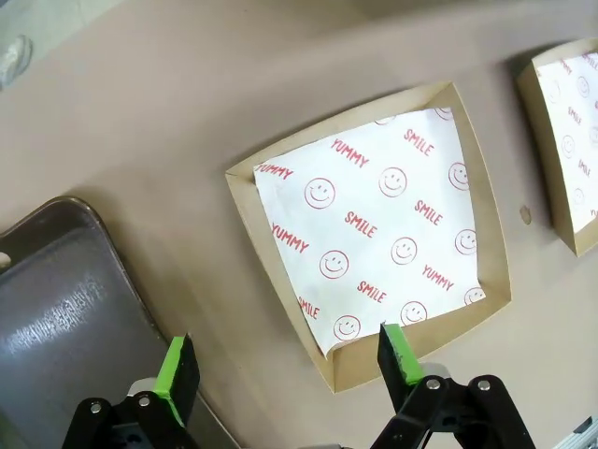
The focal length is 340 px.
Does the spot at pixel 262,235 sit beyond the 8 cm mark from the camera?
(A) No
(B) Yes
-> (B) Yes
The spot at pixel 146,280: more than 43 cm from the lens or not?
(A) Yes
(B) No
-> (B) No
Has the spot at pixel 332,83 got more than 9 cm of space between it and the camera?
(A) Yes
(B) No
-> (A) Yes
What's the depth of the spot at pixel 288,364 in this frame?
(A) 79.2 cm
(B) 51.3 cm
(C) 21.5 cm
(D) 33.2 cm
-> (C) 21.5 cm
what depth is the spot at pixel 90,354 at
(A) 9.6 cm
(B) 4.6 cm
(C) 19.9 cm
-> (C) 19.9 cm
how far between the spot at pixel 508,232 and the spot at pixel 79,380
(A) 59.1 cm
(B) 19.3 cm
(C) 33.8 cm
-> (C) 33.8 cm
